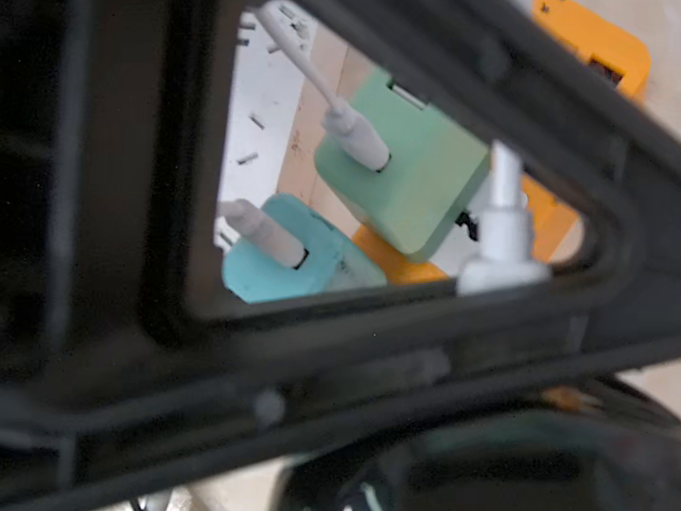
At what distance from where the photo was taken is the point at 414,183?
0.180 metres

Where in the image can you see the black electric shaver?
[494,499]

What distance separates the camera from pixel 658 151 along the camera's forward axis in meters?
0.063

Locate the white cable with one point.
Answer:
(502, 222)

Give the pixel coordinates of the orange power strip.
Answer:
(592, 47)

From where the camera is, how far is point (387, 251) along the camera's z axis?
20.3 cm

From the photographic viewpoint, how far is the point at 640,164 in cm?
6.6

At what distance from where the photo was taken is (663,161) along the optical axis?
0.208 feet
